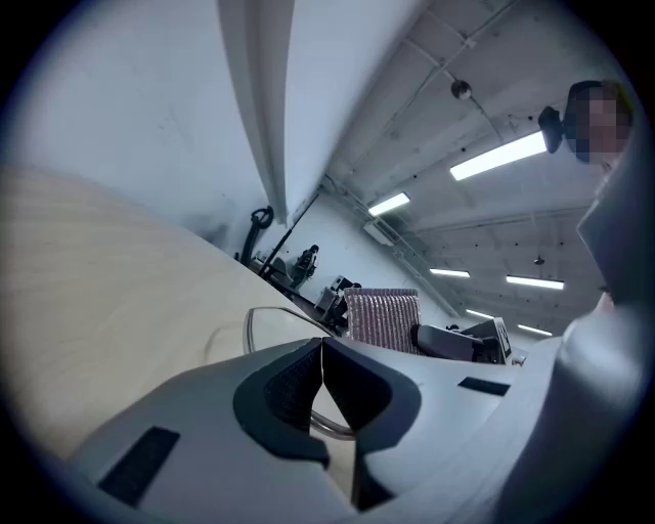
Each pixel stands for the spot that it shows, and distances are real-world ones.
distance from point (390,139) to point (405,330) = 306 cm
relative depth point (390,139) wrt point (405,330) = 198 cm
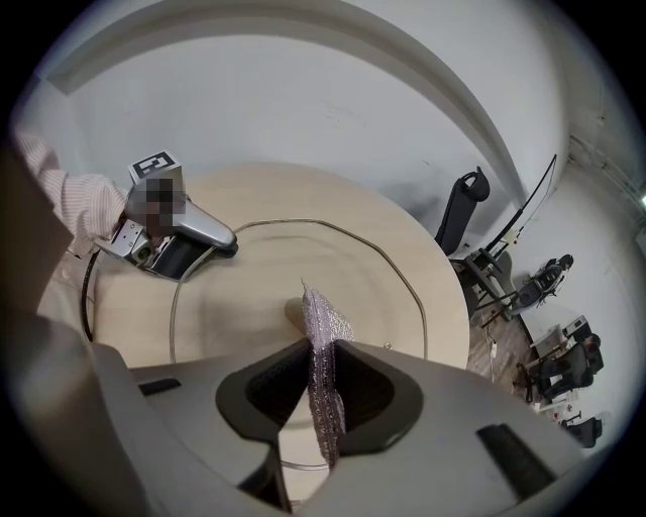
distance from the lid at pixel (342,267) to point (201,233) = 24 cm
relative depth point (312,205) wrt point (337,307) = 20 cm
